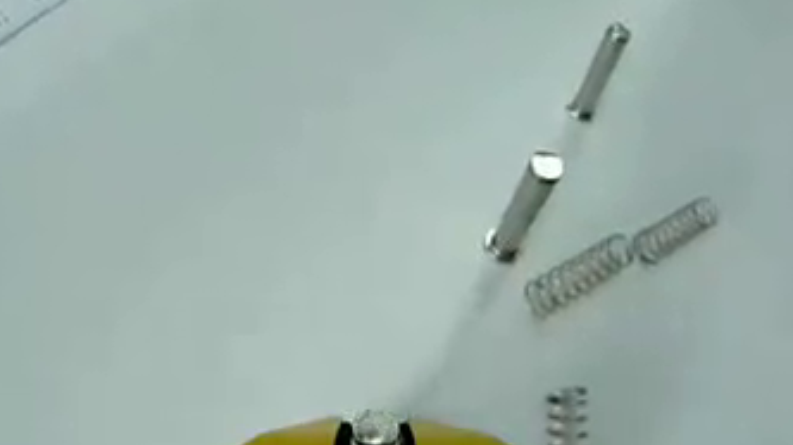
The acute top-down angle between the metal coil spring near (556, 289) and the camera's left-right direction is 27°.
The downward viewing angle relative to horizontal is 59°.
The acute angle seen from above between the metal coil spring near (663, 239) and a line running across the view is 24°.
